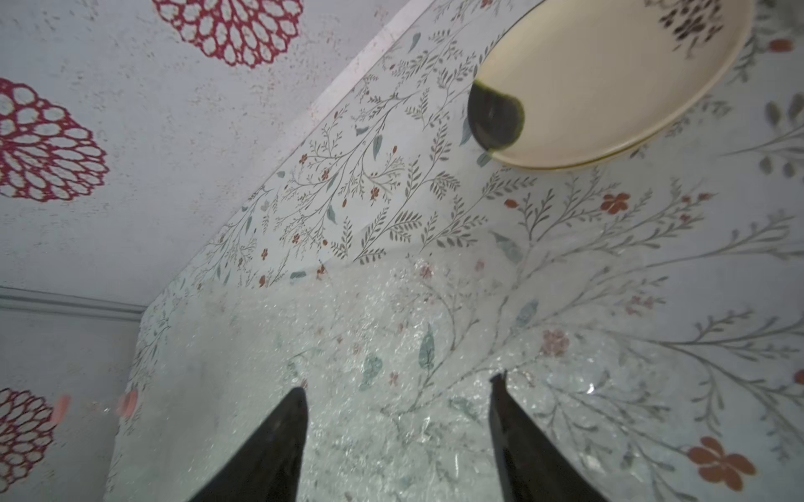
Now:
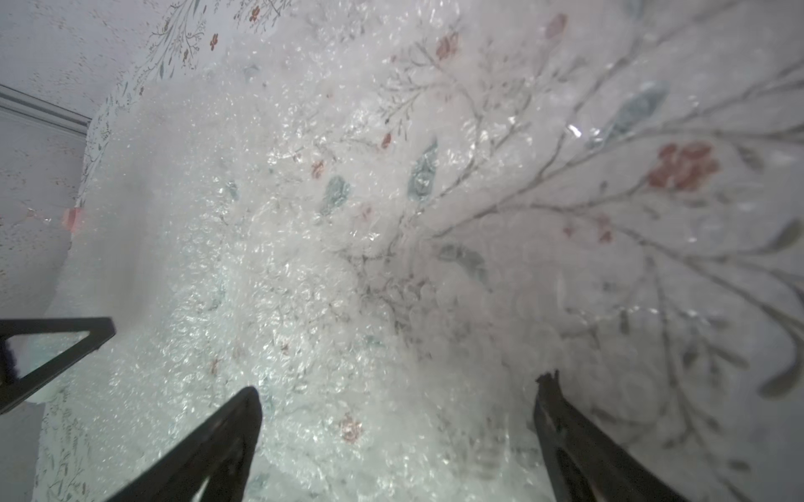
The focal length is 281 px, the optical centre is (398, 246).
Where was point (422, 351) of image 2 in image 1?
[451, 478]
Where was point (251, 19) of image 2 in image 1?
[294, 241]
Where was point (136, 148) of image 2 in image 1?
[197, 334]
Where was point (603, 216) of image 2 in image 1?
[527, 372]
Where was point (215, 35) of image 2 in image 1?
[265, 250]
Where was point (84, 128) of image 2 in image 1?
[138, 316]
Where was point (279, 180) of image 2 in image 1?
[328, 358]
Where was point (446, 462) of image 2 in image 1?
out of view
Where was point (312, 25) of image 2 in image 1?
[339, 251]
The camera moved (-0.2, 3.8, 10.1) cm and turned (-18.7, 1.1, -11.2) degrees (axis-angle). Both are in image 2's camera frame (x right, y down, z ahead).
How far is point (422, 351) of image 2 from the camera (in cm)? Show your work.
In image 1: (451, 478)
Lens distortion: small, but non-square pixels can throw off triangulation
Depth ≈ 12.6 cm
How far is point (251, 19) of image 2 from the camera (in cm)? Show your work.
In image 1: (294, 241)
Lens distortion: small, but non-square pixels can throw off triangulation
Depth ≈ 25.4 cm
